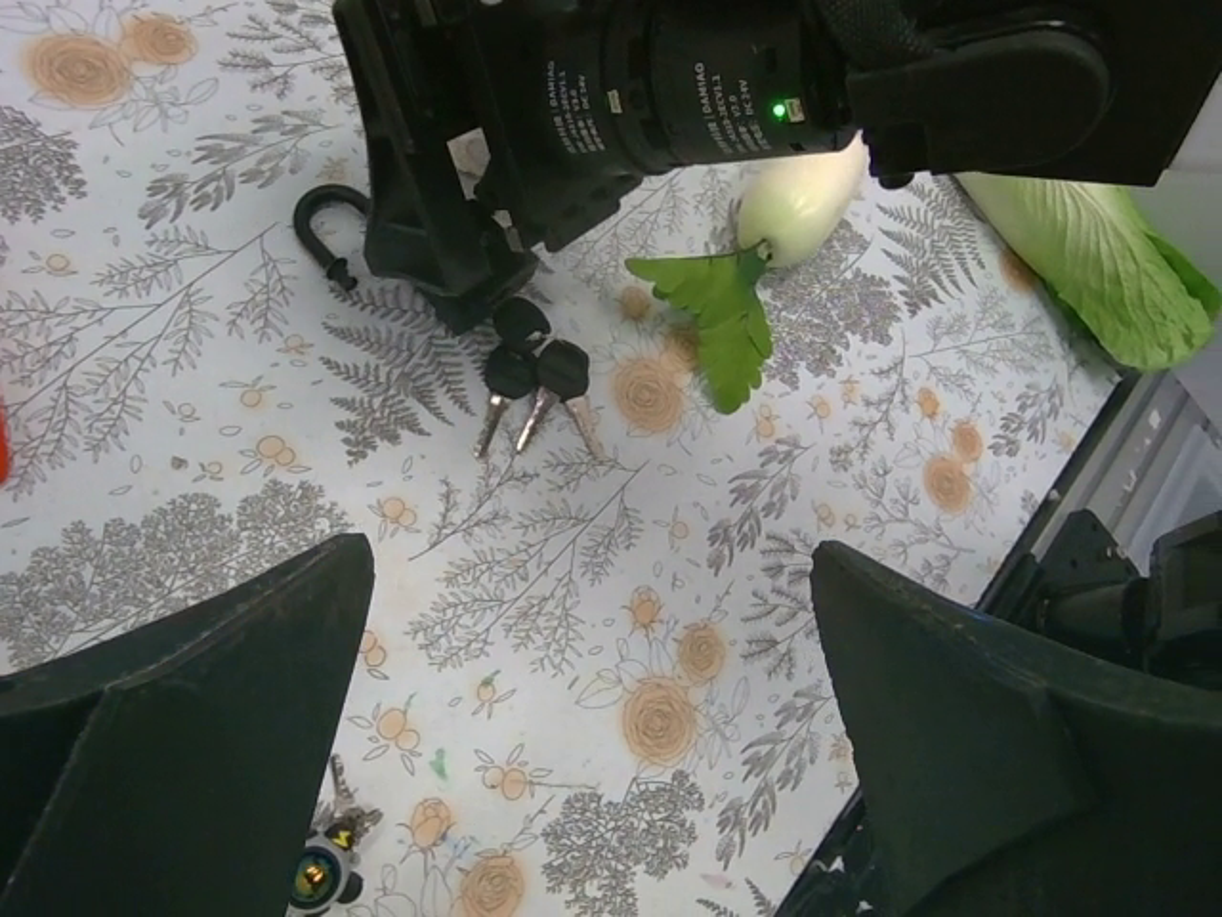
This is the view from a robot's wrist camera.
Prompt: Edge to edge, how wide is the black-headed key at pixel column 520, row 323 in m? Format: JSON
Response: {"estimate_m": 0.028}

